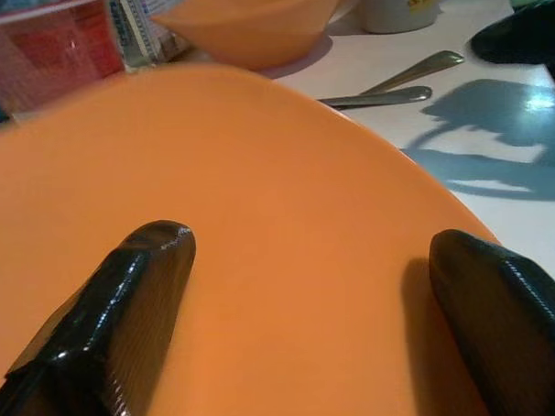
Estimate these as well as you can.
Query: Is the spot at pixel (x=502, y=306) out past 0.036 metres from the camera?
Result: yes
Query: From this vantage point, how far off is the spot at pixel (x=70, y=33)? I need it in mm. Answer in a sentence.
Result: The z-distance from the camera to the spot at pixel (x=70, y=33) is 279 millimetres.
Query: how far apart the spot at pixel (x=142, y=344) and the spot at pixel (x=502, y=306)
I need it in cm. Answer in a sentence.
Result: The actual distance between the spot at pixel (x=142, y=344) and the spot at pixel (x=502, y=306) is close to 6.7 centimetres.
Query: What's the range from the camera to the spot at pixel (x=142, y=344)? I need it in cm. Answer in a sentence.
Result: Along the camera's viewing axis, the spot at pixel (x=142, y=344) is 7.0 centimetres out.
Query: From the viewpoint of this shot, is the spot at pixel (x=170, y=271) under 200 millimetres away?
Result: yes
